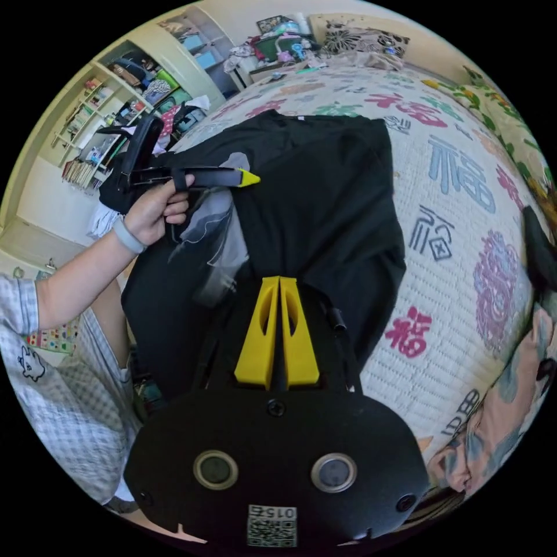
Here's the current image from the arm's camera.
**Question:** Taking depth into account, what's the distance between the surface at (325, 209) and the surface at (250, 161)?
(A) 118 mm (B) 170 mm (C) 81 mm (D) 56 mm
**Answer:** (B)

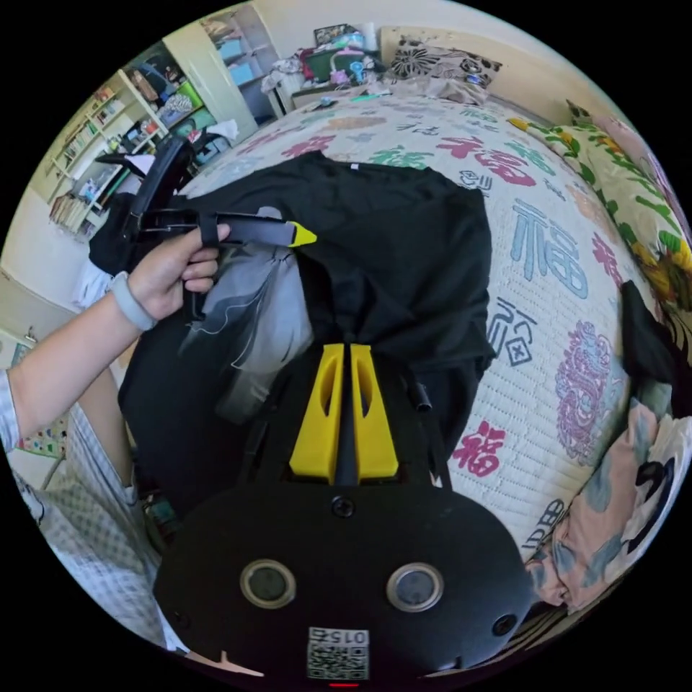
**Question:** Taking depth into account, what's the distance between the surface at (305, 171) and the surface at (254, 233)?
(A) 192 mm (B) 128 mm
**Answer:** (A)

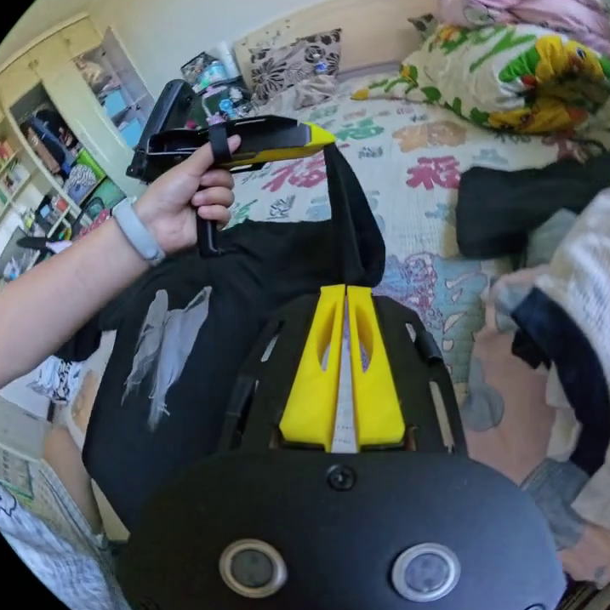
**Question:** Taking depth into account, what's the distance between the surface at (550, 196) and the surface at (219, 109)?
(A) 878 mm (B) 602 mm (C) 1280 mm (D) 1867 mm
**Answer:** (D)

